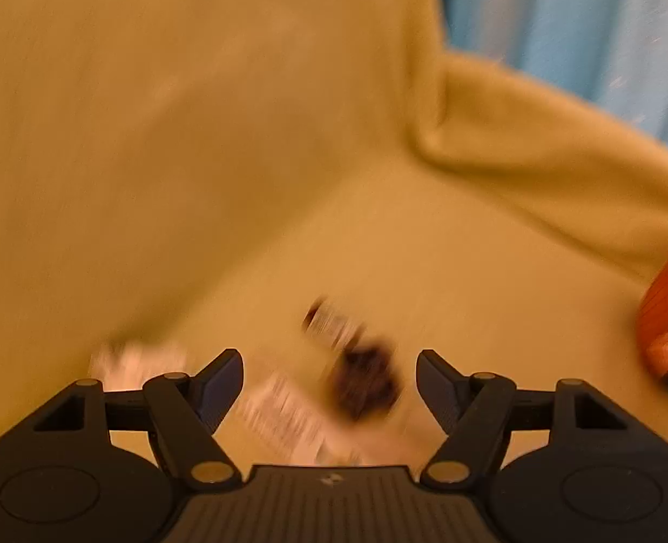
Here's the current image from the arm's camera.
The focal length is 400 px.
Camera-wise, the surface at (637, 283) or the surface at (74, 229), which is closer?
Options: the surface at (74, 229) | the surface at (637, 283)

the surface at (74, 229)

Check which of the surface at (135, 69) and the surface at (242, 427) is farther from the camera.
Options: the surface at (242, 427) | the surface at (135, 69)

the surface at (242, 427)

Check whether the surface at (559, 242) lies at a greater depth than the surface at (25, 225).
Options: Yes | No

Yes

What's the depth to the surface at (200, 251)?
Options: 10.8 cm | 21.6 cm | 15.3 cm | 30.5 cm

30.5 cm

